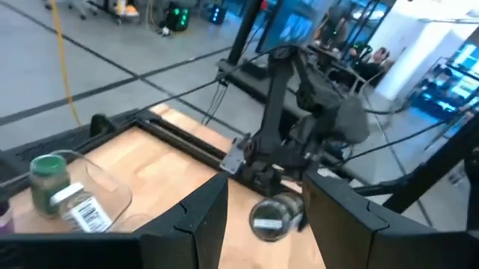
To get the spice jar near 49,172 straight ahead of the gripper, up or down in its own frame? Go down.
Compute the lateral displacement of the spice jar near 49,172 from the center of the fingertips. My estimate is 31.1 centimetres left.
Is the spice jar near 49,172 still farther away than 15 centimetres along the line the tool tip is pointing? yep
